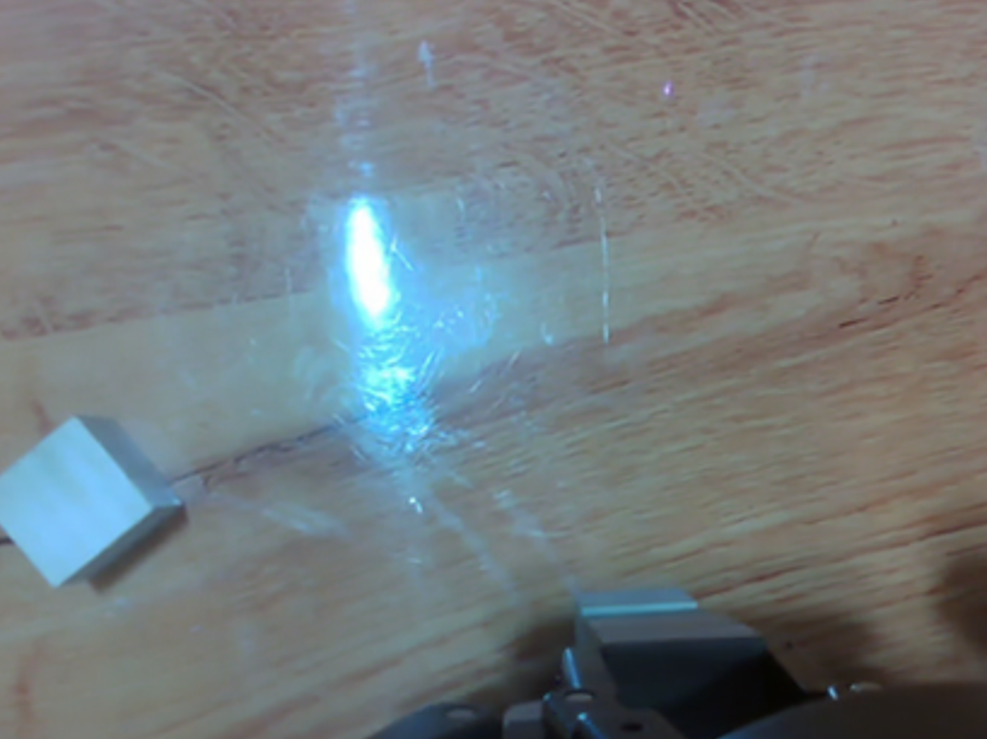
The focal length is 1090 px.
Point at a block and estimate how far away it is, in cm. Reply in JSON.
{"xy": [80, 501], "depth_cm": 26.1}
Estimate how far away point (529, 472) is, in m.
0.295
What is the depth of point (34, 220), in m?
0.293
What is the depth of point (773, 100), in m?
0.301
